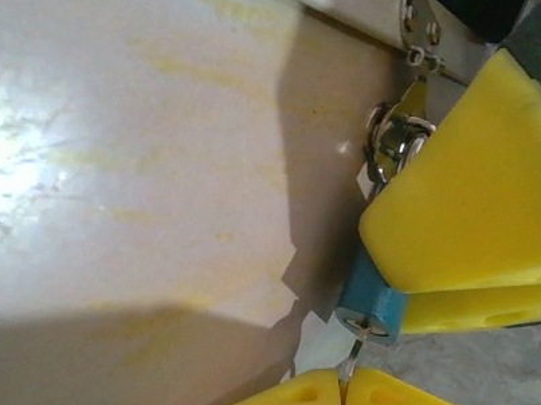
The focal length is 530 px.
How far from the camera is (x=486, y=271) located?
0.075 m

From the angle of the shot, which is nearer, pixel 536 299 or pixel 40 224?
pixel 40 224

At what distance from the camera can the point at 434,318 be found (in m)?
0.096

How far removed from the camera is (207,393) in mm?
76

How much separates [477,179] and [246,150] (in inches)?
1.39

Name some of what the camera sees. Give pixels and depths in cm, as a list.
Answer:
- padlock (371,310): 8.5 cm

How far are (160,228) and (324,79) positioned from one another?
0.112 ft

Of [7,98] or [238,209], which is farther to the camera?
[238,209]

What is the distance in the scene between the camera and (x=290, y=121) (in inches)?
2.96

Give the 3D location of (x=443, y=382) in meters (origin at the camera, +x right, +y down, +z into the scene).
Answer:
(0.104, 0.108, 0.305)

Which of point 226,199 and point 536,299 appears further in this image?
point 536,299

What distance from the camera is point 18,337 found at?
0.176 feet

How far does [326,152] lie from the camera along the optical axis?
8.4 cm

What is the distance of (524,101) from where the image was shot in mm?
75

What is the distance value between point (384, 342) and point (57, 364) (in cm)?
5.6

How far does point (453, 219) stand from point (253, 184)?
3.1 centimetres

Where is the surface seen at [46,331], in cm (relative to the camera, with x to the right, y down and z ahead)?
(-2.2, 1.3, 5.6)

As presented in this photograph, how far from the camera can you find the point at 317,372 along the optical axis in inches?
3.39
